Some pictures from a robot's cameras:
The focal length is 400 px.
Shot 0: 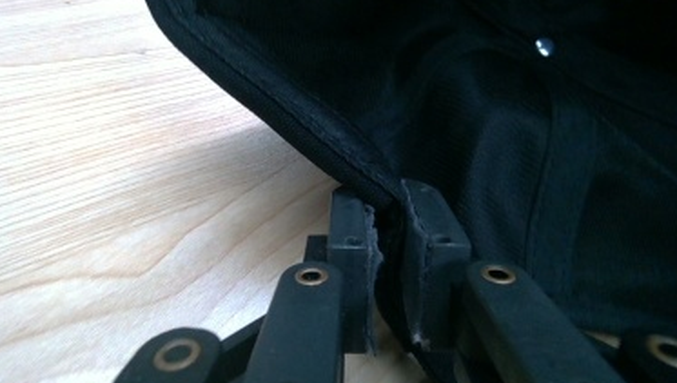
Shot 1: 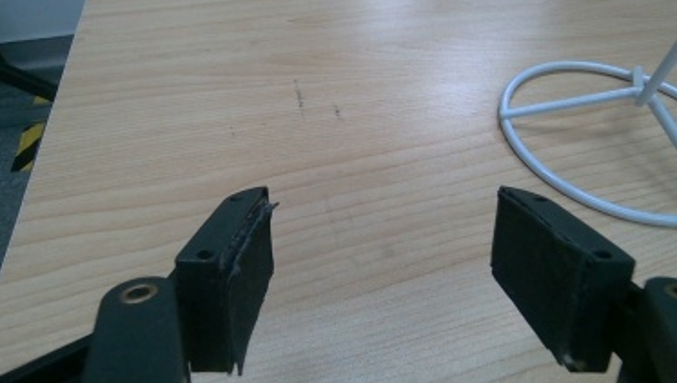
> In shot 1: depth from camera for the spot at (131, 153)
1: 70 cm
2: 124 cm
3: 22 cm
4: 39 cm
3: 22 cm
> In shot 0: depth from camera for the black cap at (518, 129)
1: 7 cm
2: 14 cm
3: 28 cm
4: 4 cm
2: 14 cm
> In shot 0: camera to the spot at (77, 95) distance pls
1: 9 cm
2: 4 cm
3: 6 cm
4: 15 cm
4: 15 cm
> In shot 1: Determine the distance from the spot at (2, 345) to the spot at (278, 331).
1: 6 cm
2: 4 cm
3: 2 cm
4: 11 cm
4: 11 cm
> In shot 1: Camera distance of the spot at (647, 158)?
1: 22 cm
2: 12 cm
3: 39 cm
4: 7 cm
1: 22 cm
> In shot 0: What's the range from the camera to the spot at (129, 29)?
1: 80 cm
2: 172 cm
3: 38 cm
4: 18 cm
4: 18 cm
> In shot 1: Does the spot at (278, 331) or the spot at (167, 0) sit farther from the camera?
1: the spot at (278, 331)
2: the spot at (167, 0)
2: the spot at (167, 0)
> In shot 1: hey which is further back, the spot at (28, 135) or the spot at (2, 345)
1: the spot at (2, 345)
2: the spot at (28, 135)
2: the spot at (28, 135)
